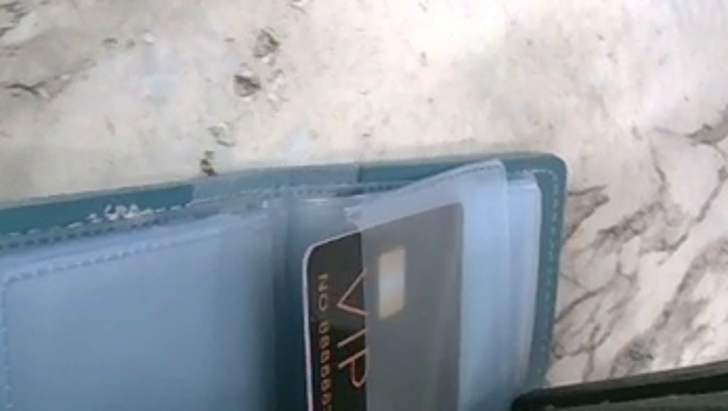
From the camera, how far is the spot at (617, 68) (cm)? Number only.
21.9

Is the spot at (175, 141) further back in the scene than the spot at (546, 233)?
Nope

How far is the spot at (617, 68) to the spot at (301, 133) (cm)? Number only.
9.5

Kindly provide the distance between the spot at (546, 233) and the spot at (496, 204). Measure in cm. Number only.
2.1

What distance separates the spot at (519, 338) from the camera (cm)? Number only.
19.3

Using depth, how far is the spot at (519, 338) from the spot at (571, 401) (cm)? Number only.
2.0

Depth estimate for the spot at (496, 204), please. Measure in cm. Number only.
18.1

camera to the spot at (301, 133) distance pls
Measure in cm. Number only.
15.8

